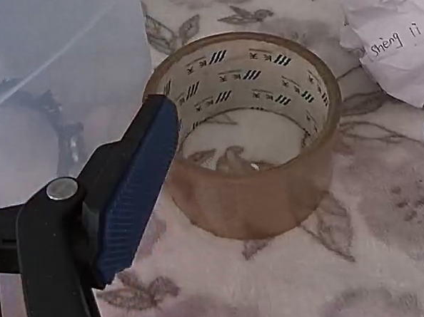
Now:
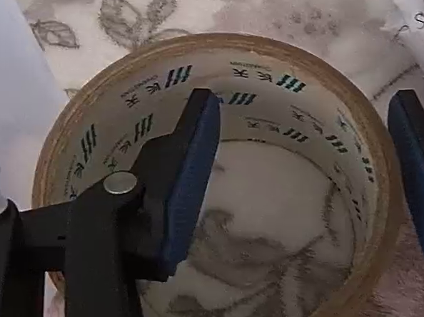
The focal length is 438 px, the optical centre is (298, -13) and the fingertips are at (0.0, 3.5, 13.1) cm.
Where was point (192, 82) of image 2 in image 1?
[225, 61]
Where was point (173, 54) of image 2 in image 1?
[215, 42]
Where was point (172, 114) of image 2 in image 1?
[210, 83]
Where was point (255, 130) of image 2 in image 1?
[257, 99]
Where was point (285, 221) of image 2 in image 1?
[275, 151]
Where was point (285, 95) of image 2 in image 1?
[279, 69]
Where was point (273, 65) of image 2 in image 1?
[273, 48]
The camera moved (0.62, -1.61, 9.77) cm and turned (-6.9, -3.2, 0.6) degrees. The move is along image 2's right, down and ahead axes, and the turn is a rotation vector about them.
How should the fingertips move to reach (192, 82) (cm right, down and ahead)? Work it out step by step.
Same point in image 1: (225, 61)
Lens distortion: small
Without the rotation = (225, 61) rotated by (6.9, 3.2, -0.6) degrees = (251, 8)
Disparity in y = 8 − 82 = -74 px
Pixels from centre = 8 − (-13) = 21 px
Depth = (focal length × move down − pixels from centre × move ahead) ÷ disparity = (438 × (-1.61) − 21 × 9.77) ÷ (-74) = (-705.18 − 205.17) ÷ (-74) = -910.35 ÷ (-74) = 12.3 cm
Right of the camera ≈ -3.1 cm
Down from the camera ≈ 2.8 cm
From the fingertips = (right, down, depth) − fingertips = (-3.1, 2.8, 12.3) − (0.0, 3.5, 13.1) = (-3.1, -0.7, -0.8) cm
Between the fingers? maybe
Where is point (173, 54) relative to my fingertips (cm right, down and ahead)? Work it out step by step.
Same point in image 1: (215, 42)
Lens distortion: small
Without the rotation = (215, 42) rotated by (6.9, 3.2, -0.6) degrees = (241, -11)
Disparity in x = 241 − 173 = 68 px
Pixels from centre = 241 − 298 = -57 px
Depth = (focal length × move right − pixels from centre × move ahead) ÷ disparity = (438 × 0.62 − (-57) × 9.77) ÷ 68 = (271.56 − (-556.89)) ÷ 68 = 828.45 ÷ 68 = 12.2 cm
Right of the camera = (x − centre x) × depth ÷ focal length = (173 − 298) × 12.2 ÷ 438 = -3.5 cm
Down from the camera = (y − centre y) × depth ÷ focal length = (54 − (-13)) × 12.2 ÷ 438 = 1.9 cm
From the fingertips = (right, down, depth) − fingertips = (-3.5, 1.9, 12.2) − (0.0, 3.5, 13.1) = (-3.5, -1.6, -0.9) cm
Between the fingers? maybe
